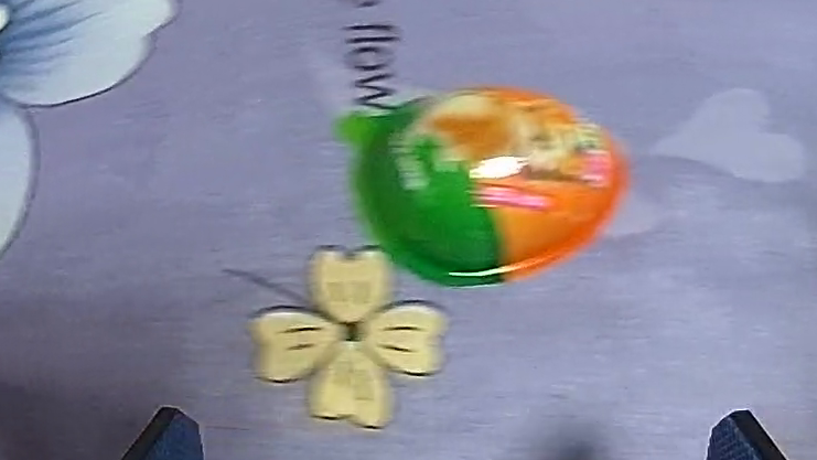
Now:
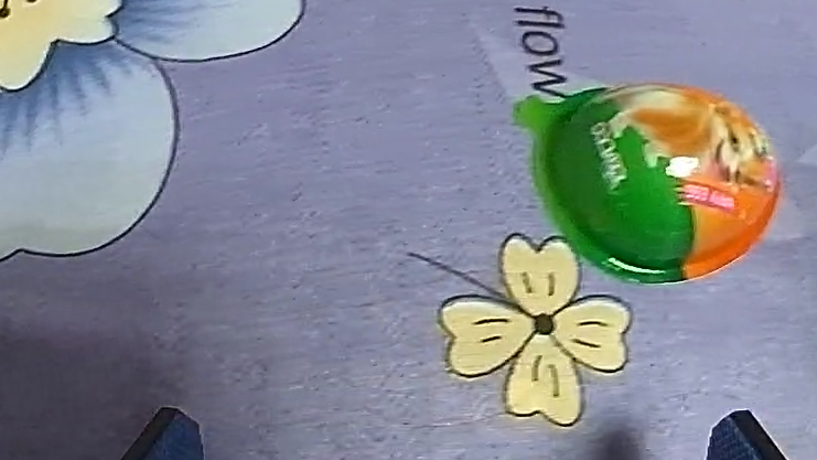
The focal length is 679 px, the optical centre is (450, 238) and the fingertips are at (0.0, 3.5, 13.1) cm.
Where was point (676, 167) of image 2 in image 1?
[488, 170]
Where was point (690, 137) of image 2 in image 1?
[488, 139]
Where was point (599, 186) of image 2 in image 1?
[405, 195]
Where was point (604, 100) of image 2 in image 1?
[410, 111]
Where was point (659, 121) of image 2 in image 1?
[458, 126]
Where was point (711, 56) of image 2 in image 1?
[558, 53]
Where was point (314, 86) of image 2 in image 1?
[155, 119]
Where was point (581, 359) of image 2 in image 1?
[390, 363]
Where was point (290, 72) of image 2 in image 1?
[134, 108]
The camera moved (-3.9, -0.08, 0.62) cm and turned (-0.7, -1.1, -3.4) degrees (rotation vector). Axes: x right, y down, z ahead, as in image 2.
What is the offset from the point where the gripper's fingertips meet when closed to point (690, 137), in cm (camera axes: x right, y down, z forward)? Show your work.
In image 1: (488, 139)
Lens distortion: small
Without the rotation = (488, 139) rotated by (0.7, 1.1, 3.4) degrees = (507, 133)
Parallax in x = 507 − 690 = -183 px
Pixels from centre = 507 − 450 = 57 px
Depth = (focal length × move right − pixels from centre × move ahead) ÷ parallax = (679 × (-3.9) − 57 × 0.62) ÷ (-183) = (-2648.1 − 35.34) ÷ (-183) = -2683.44 ÷ (-183) = 14.7 cm
Right of the camera ≈ 5.5 cm
Down from the camera ≈ -2.3 cm
From the fingertips = (right, down, depth) − fingertips = (5.5, -2.3, 14.7) − (0.0, 3.5, 13.1) = (5.5, -5.8, 1.6) cm
Would closing now pinch that exact spot? no
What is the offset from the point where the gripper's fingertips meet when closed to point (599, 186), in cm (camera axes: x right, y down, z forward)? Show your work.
In image 1: (405, 195)
Lens distortion: small
Without the rotation = (405, 195) rotated by (0.7, 1.1, 3.4) degrees = (421, 185)
Parallax in x = 421 − 599 = -178 px
Pixels from centre = 421 − 450 = -29 px
Depth = (focal length × move right − pixels from centre × move ahead) ÷ parallax = (679 × (-3.9) − (-29) × 0.62) ÷ (-178) = (-2648.1 − (-17.98)) ÷ (-178) = -2630.12 ÷ (-178) = 14.8 cm
Right of the camera = (x − centre x) × depth ÷ focal length = (599 − 450) × 14.8 ÷ 679 = 3.2 cm
Down from the camera = (y − centre y) × depth ÷ focal length = (186 − 238) × 14.8 ÷ 679 = -1.1 cm
From the fingertips = (right, down, depth) − fingertips = (3.2, -1.1, 14.8) − (0.0, 3.5, 13.1) = (3.2, -4.6, 1.7) cm
Would closing now pinch that exact spot? no
